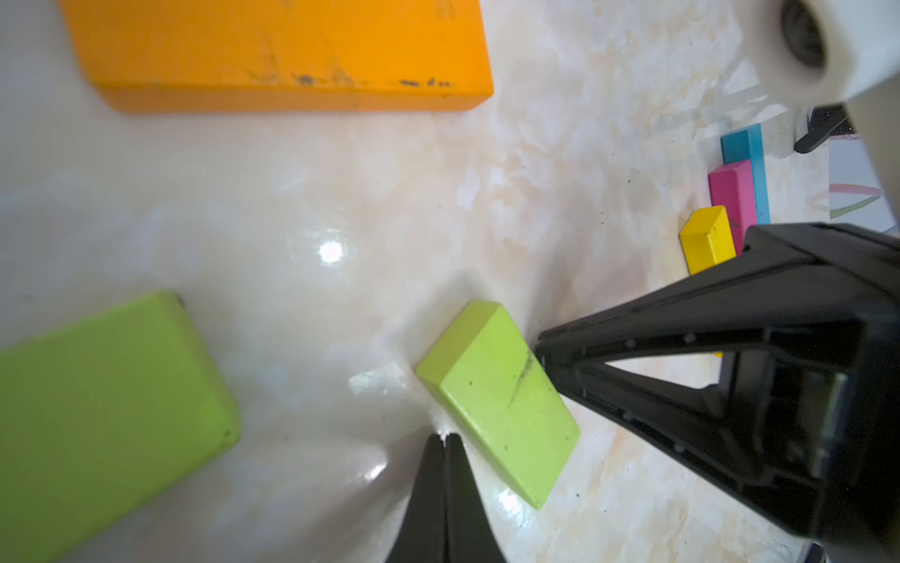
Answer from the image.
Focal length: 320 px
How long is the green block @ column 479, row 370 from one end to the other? 0.057 meters
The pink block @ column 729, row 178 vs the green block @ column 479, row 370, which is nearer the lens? the green block
